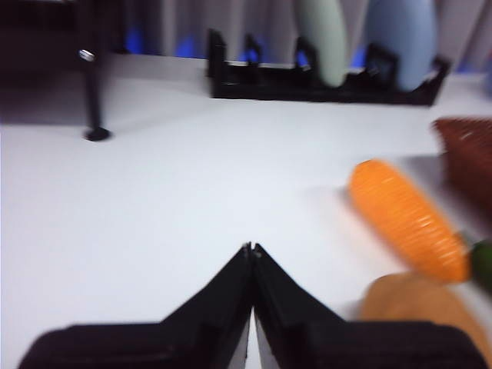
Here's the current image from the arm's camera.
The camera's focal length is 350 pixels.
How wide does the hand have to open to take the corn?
Approx. 5.2 cm
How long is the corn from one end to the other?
Approx. 13.0 cm
